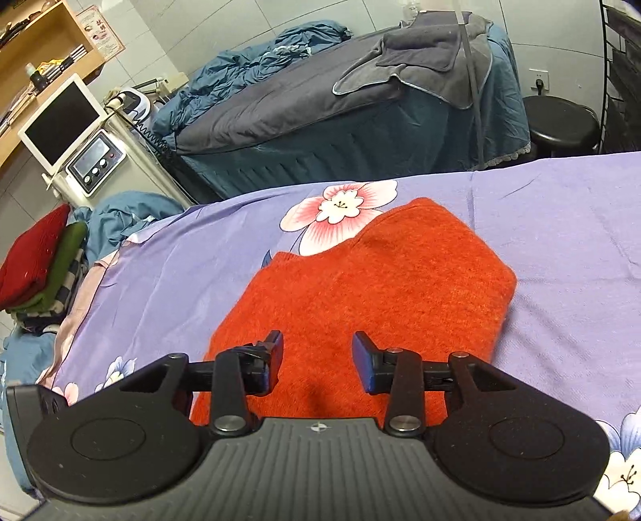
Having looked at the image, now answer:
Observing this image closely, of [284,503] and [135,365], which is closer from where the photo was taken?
[284,503]

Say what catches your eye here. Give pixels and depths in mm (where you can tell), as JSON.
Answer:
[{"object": "purple flowered sheet", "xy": [561, 241], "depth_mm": 207}, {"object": "screen", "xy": [60, 124]}, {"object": "black stool", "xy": [561, 124]}]

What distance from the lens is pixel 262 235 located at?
42.1cm

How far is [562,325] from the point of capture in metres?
0.17

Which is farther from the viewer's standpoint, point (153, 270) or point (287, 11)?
point (287, 11)

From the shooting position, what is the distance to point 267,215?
1.465 ft

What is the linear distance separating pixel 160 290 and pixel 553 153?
3.259ft

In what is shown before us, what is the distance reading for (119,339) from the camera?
0.43 meters

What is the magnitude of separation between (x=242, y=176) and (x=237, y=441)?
1216mm

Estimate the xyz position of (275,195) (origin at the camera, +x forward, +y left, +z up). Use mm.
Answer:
(477, 69, 111)

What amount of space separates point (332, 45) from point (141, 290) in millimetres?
1226

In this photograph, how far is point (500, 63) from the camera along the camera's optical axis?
0.50 meters

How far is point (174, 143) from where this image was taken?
120.8 cm

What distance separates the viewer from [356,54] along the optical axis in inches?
30.96

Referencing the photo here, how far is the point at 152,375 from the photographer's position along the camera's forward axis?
0.236ft

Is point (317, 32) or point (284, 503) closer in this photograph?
point (284, 503)

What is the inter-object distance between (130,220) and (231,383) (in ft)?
2.51

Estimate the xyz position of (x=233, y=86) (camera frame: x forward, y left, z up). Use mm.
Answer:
(1165, 384, 810)
